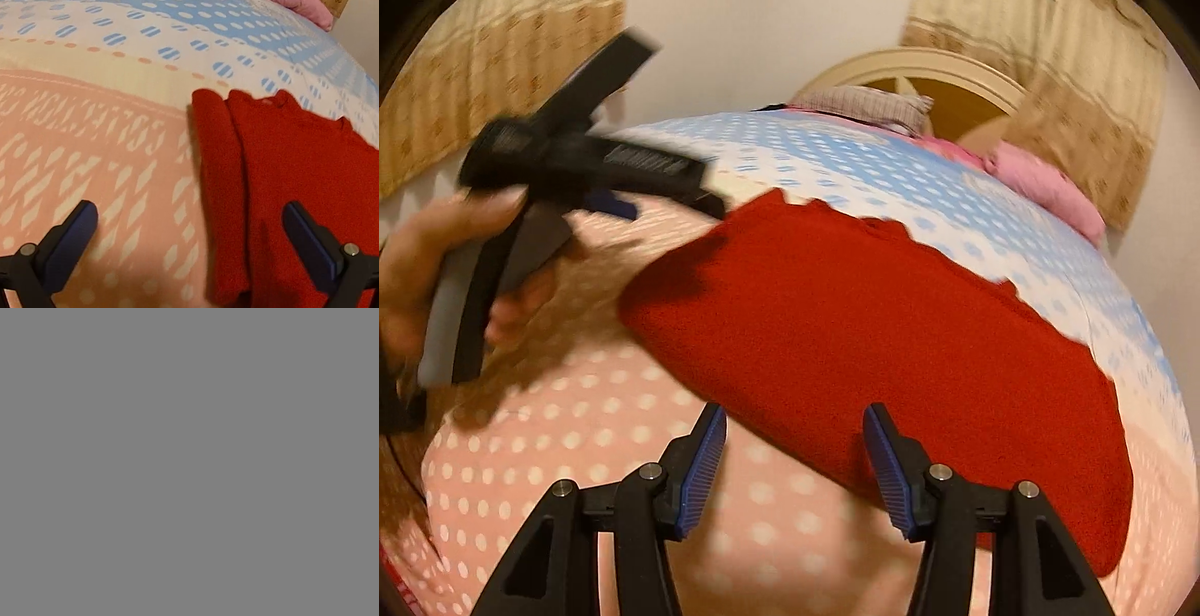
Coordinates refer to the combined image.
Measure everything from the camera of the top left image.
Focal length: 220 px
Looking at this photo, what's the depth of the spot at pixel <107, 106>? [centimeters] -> 18.6 centimeters.
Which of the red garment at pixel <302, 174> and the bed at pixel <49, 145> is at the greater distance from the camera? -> The red garment.
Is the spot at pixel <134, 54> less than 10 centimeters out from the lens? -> Nope.
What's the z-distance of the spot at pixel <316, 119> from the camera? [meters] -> 0.271 meters.
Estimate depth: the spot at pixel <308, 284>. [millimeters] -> 113 millimeters.
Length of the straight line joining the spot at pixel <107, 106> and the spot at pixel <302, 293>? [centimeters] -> 21.4 centimeters.
